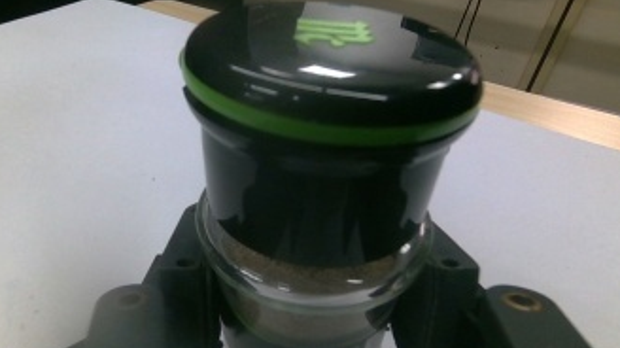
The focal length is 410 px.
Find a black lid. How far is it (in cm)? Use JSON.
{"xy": [326, 72], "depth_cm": 4.0}
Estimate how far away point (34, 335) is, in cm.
15.9
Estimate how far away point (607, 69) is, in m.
1.11
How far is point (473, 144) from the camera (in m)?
0.26
